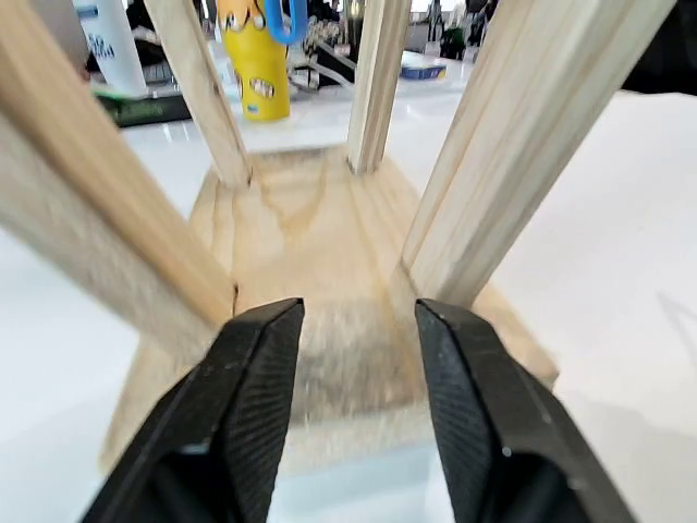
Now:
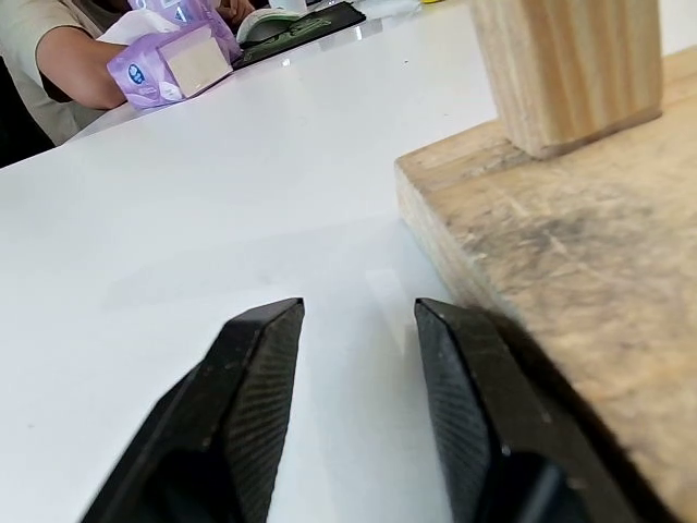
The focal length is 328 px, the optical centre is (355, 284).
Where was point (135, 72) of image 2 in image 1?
out of view
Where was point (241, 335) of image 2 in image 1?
on the gripper
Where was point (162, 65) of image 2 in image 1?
out of view
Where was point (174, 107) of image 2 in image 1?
out of view
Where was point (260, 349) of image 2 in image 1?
on the gripper
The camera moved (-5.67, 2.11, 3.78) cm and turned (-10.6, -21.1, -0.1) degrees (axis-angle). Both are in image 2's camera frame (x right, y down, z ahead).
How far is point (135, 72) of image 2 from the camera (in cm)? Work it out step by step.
In image 1: out of view, so can't triangulate
Estimated depth ≈ 39.9 cm
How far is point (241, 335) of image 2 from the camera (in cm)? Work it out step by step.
In image 1: it moves with the camera, so can't triangulate
Estimated depth ≈ 7.0 cm
